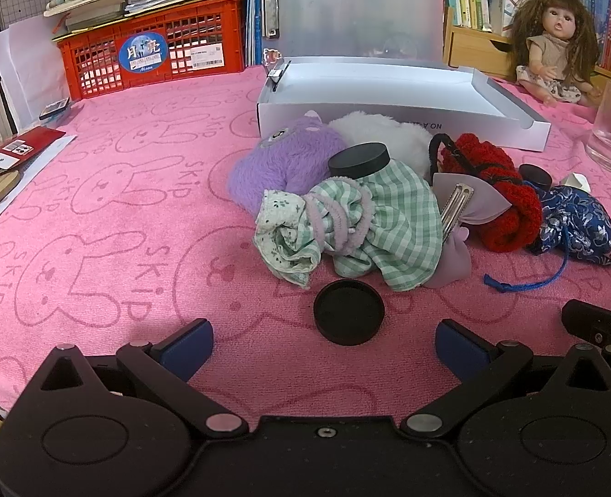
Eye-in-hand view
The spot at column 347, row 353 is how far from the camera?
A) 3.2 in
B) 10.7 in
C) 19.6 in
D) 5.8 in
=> D) 5.8 in
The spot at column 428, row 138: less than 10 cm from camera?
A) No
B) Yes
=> A) No
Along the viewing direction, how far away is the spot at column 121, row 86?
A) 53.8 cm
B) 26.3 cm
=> A) 53.8 cm
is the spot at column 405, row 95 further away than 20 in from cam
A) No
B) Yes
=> A) No
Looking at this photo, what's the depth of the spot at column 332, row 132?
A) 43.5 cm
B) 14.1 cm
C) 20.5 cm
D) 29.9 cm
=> C) 20.5 cm
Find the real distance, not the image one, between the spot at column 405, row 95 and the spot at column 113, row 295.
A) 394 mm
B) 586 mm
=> A) 394 mm
